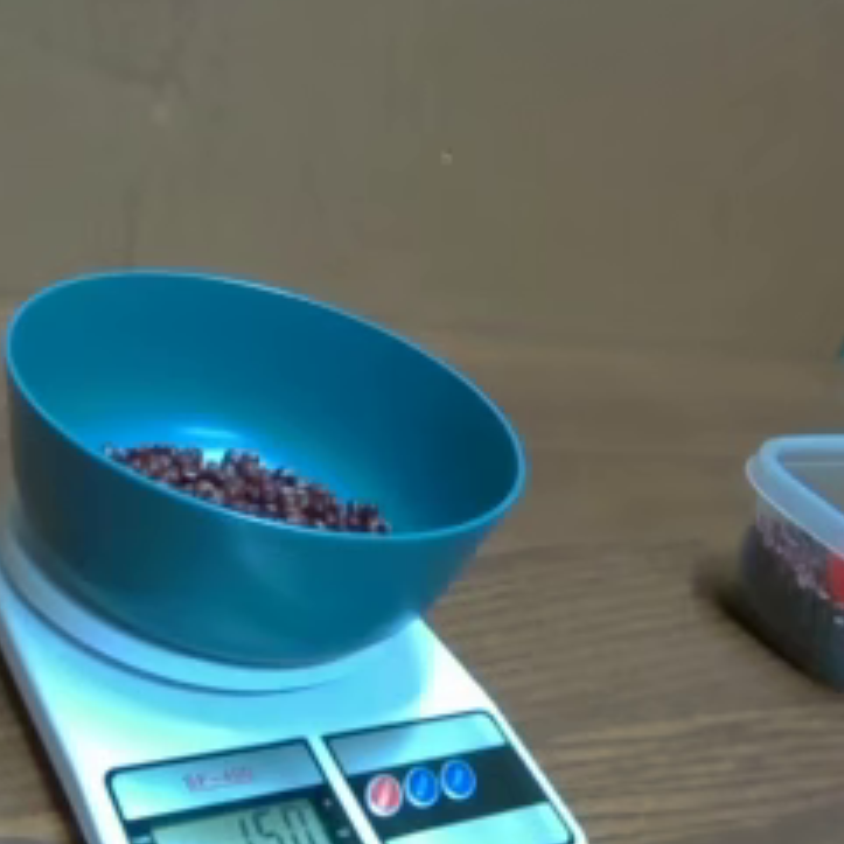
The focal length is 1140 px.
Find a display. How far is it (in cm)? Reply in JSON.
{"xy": [232, 842], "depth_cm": 31.4}
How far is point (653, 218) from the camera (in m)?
0.810
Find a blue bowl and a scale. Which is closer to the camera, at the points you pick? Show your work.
Blue bowl: at (155, 358), depth: about 42.4 cm
Scale: at (316, 807), depth: about 33.3 cm
Depths: 33.3 < 42.4
Answer: scale
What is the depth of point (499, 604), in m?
0.494
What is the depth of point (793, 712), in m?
0.483
